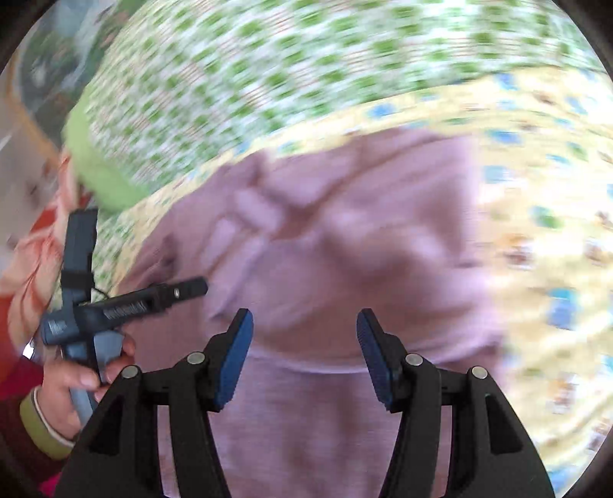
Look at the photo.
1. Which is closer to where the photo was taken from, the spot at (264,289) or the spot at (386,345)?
The spot at (386,345), it seems.
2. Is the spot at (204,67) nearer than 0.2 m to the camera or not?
no
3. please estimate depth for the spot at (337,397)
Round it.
Around 0.15 m.
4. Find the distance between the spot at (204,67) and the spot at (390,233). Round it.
Just about 0.36 m.
